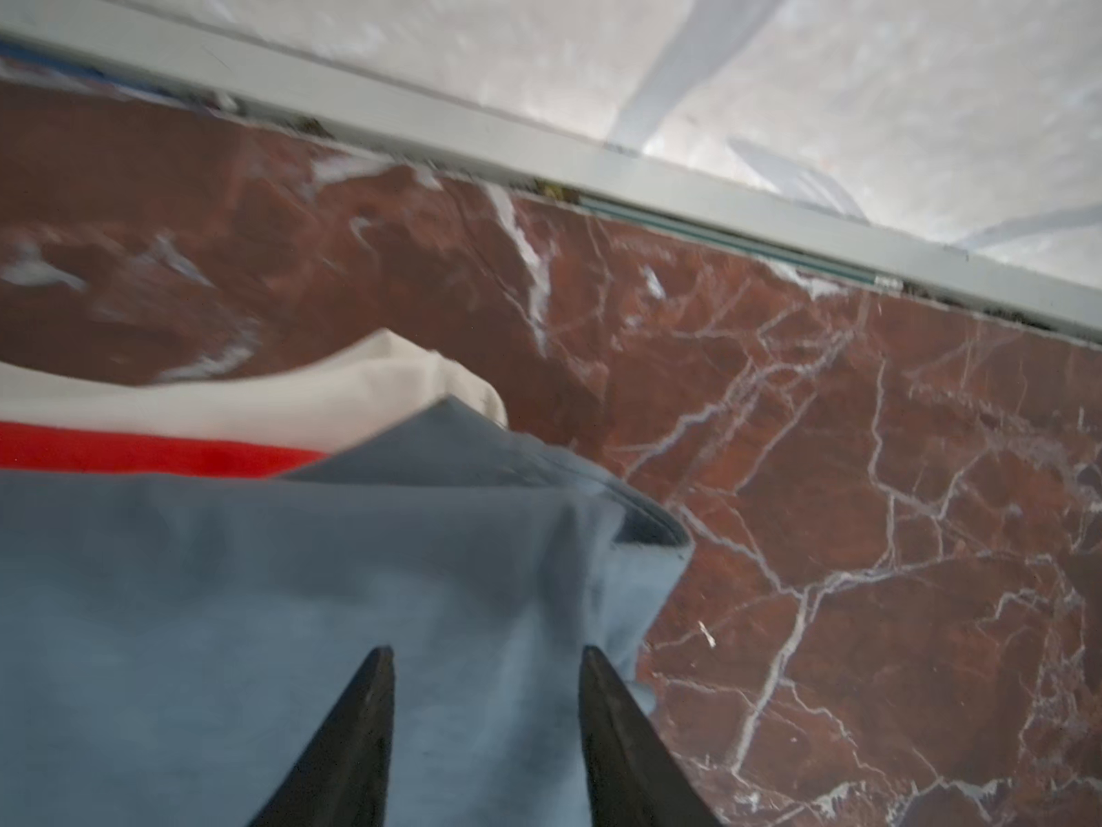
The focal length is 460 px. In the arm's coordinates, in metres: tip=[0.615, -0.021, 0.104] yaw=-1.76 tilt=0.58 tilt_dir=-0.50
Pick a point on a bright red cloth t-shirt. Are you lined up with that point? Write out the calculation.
Bright red cloth t-shirt: at (86, 452)
Spot straight below the gripper: (436, 573)
Error right in the picture: about -0.099 m
Error up in the picture: about 0.043 m
Picture right, in the arm's axes = (cos(yaw), sin(yaw)) = (cos(-1.76), sin(-1.76)) = (-0.188, -0.982)
Picture up, in the arm's axes = (-sin(yaw), cos(yaw)) = (0.982, -0.188)
Move = error right * picture right + error up * picture up = -0.099 * (-0.188, -0.982) + 0.043 * (0.982, -0.188) = (0.061, 0.089) m
Target = tip + move = (0.615, -0.021) + (0.061, 0.089) = (0.676, 0.068) m
Distance to move = sqrt(0.061^2 + 0.089^2) = 0.108 m
Lined up (within 0.02 m)? 0.108 >= 0.02, so no
